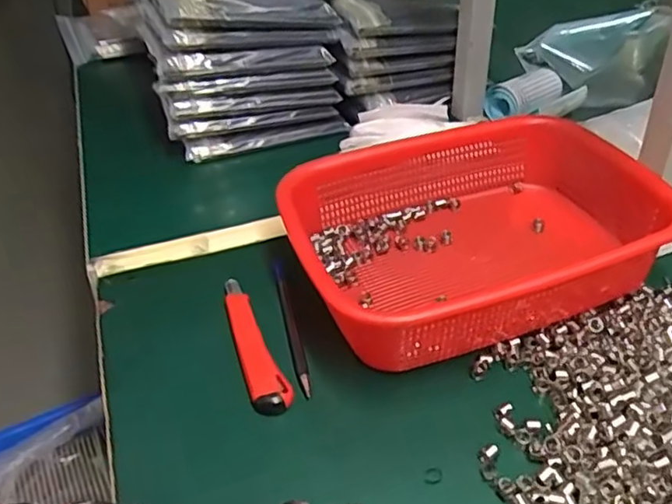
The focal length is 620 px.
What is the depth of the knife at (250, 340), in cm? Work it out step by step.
Edges: (225, 283), (285, 410)
Real size across the line of sight ~ 10.0 cm
Apparent size = sqrt((285 - 225)**2 + (410 - 283)**2) = 140 px
Depth = focal length * real size / apparent size = 620 * 10.0 / 140 = 44.3 cm
